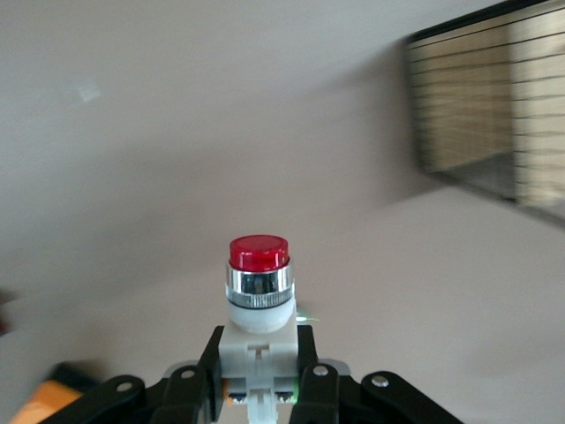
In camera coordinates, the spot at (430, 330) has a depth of 523 mm.
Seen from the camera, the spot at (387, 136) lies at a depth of 410 mm.
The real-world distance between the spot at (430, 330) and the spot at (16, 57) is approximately 617 mm.
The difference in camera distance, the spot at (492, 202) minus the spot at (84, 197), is 78 mm.
